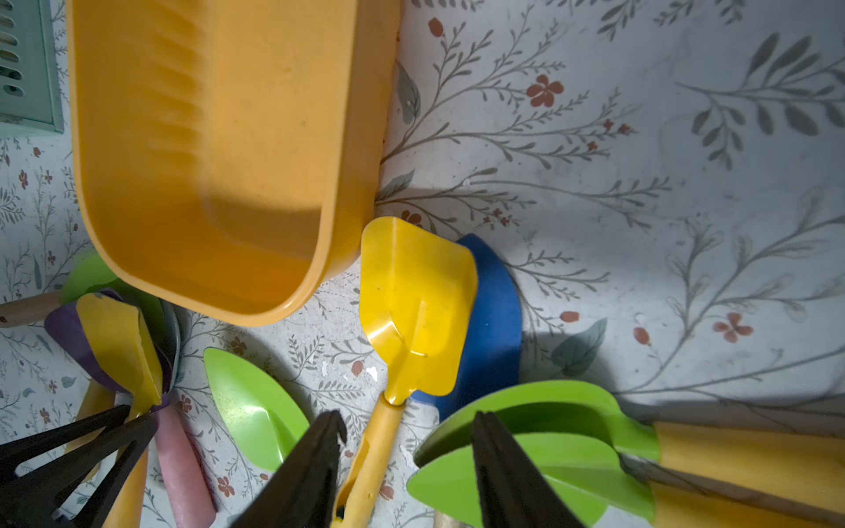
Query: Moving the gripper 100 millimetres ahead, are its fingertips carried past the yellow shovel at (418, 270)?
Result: yes
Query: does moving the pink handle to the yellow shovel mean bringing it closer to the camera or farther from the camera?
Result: closer
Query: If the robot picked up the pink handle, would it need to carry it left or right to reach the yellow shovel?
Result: right
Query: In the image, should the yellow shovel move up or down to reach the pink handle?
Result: down
